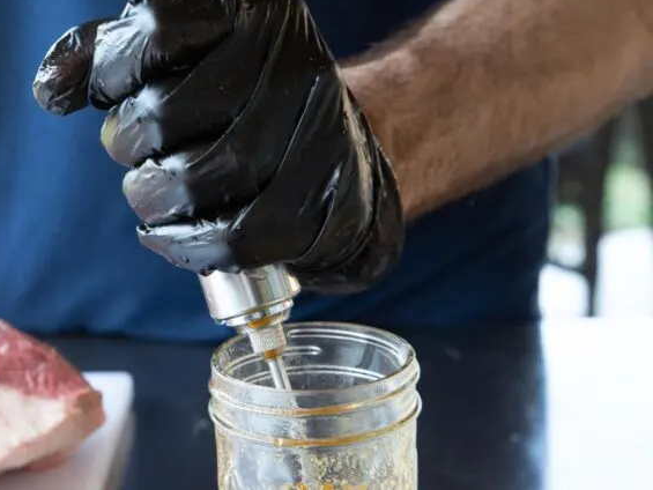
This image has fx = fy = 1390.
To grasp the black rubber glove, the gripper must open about nine centimetres.
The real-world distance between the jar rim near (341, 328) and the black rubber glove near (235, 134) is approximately ten centimetres.
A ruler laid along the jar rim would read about seven centimetres.
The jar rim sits fifty-one centimetres from the camera.
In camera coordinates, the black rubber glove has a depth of forty-five centimetres.
